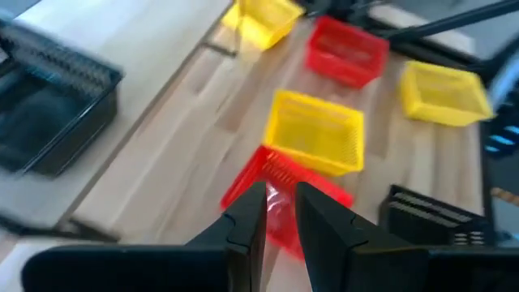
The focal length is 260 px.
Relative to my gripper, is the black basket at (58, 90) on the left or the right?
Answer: left
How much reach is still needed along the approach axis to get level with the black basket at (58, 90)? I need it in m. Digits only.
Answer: 0.174
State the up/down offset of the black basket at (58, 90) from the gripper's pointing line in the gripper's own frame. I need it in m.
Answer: up: 0.020
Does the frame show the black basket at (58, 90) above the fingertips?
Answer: yes
